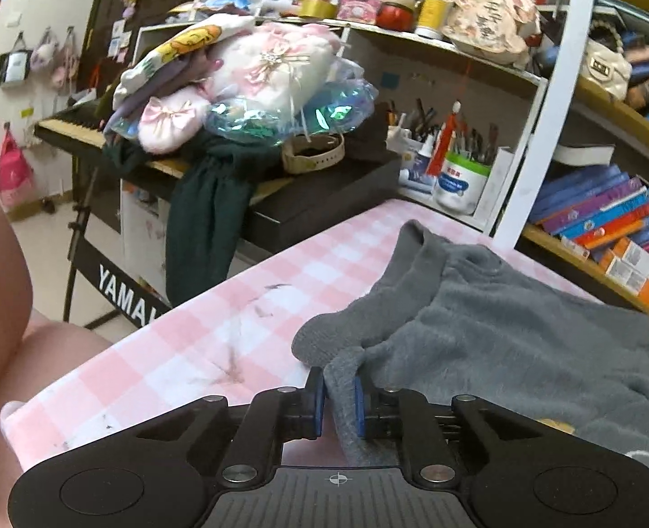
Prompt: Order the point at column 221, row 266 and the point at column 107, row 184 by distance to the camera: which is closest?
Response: the point at column 221, row 266

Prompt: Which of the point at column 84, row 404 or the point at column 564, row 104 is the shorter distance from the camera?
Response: the point at column 84, row 404

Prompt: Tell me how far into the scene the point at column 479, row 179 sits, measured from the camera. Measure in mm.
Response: 530 millimeters

